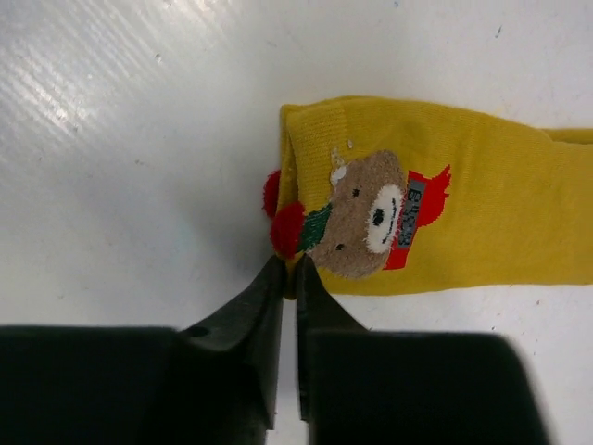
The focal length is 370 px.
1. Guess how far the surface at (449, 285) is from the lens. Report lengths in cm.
17.9 cm
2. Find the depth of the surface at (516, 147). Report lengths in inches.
6.2 in
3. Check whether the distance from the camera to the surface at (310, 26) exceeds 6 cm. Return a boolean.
true
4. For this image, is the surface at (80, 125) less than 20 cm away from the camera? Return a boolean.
true
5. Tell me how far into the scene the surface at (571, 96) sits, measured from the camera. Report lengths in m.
0.165 m
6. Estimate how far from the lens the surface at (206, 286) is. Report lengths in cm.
14.5 cm
